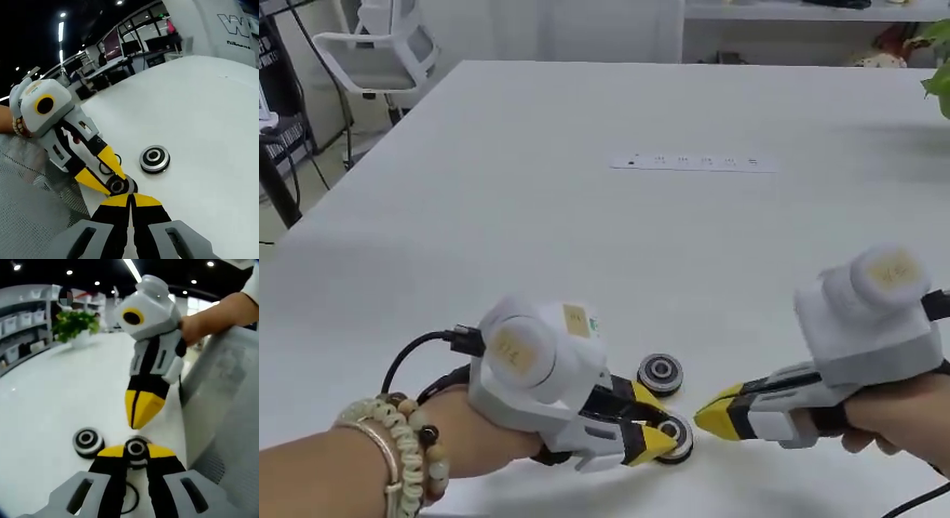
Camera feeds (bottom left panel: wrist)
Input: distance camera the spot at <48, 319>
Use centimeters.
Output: 147 centimeters
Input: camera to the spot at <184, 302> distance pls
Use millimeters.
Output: 3356 millimeters
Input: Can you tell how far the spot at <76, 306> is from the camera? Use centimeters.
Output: 237 centimeters
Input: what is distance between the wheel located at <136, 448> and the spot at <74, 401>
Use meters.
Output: 0.17 meters
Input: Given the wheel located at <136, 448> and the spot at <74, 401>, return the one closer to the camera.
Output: The wheel located at <136, 448>
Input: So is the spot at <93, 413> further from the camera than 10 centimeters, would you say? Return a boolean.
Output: True
